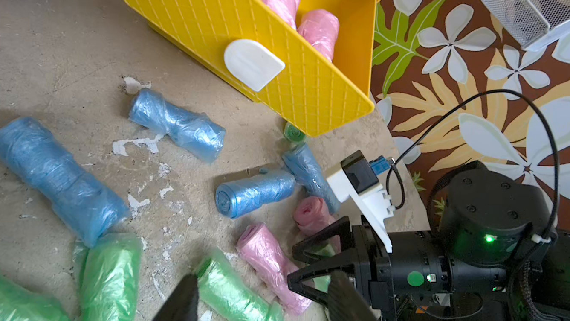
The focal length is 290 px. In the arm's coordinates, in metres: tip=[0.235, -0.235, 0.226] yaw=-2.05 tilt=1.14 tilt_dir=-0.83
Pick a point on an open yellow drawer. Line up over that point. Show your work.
Open yellow drawer: at (193, 9)
Going straight down, the gripper lands at: (124, 306)
Gap right in the picture ~ -0.031 m (measured in the arm's xy plane; from this camera angle, the point appears right of the landing spot)
Gap up in the picture ~ 0.151 m
Picture right, in the arm's axes = (cos(yaw), sin(yaw)) = (cos(-2.05), sin(-2.05)) = (-0.461, -0.887)
Picture up, in the arm's axes = (-sin(yaw), cos(yaw)) = (0.887, -0.461)
Move = gap right * picture right + gap up * picture up = -0.031 * (-0.461, -0.887) + 0.151 * (0.887, -0.461) = (0.148, -0.042) m
New position = tip + move = (0.235, -0.235) + (0.148, -0.042) = (0.383, -0.277) m
Length of the move = sqrt(0.148**2 + (-0.042)**2) = 0.154 m
Already lined up (within 0.02 m)? 0.154 >= 0.02, so no
